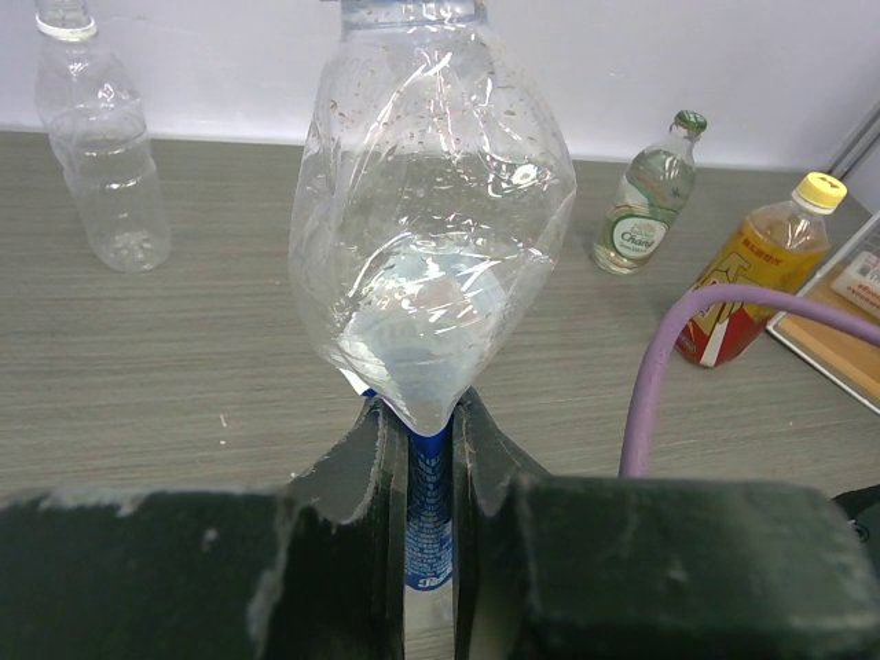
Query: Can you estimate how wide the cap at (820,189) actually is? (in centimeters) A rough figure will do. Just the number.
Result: 3
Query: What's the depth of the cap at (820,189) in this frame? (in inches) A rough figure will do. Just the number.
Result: 15
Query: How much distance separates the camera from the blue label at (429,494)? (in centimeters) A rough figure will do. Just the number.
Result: 12
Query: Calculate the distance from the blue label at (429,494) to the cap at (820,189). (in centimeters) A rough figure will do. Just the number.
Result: 41
